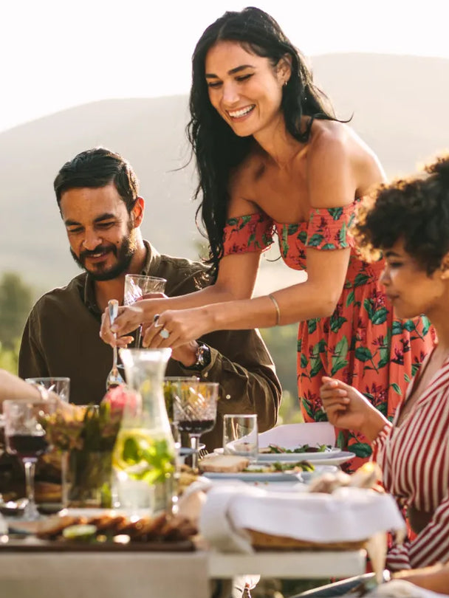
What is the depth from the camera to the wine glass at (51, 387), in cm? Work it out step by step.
Opposite edges: (25, 380), (70, 382)
Real size across the line of sight: about 11.2 cm
Size in pixels = sqrt((70 - 25)^2 + (382 - 380)^2) = 45 px
Focal length: about 1100 px
Distance = focal length * real size / size in pixels = 1100 * 11.2 / 45 = 273.8 cm
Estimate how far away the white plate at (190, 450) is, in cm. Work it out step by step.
Opposite edges: (179, 454), (207, 450)
Real size across the line of sight: about 6.8 cm
Size in pixels = sqrt((207 - 179)^2 + (454 - 450)^2) = 28 px
Distance = focal length * real size / size in pixels = 1100 * 6.8 / 28 = 267.1 cm
